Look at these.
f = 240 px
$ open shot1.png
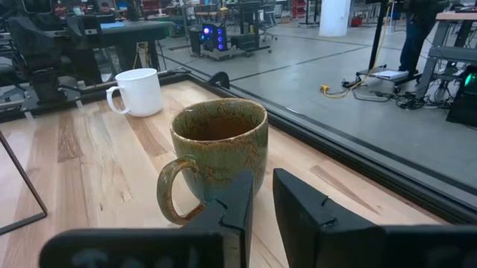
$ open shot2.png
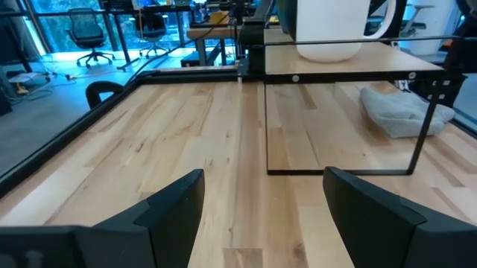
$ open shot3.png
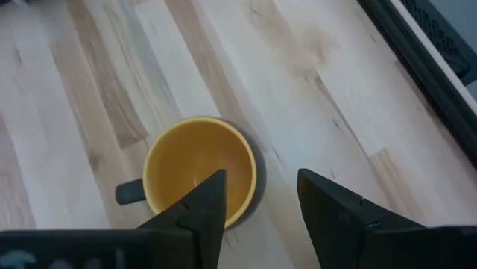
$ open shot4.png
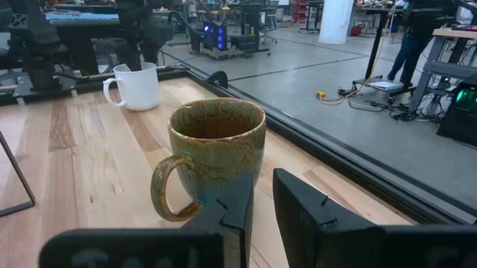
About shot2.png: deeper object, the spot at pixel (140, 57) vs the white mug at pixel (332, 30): The spot at pixel (140, 57)
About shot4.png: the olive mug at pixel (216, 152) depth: 0.21 m
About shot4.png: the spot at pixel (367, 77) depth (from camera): 3.52 m
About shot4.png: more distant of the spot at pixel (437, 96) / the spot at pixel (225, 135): The spot at pixel (437, 96)
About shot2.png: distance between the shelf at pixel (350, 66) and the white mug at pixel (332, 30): 0.05 m
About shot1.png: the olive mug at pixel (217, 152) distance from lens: 0.21 m
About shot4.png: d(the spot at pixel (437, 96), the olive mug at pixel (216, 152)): 3.31 m
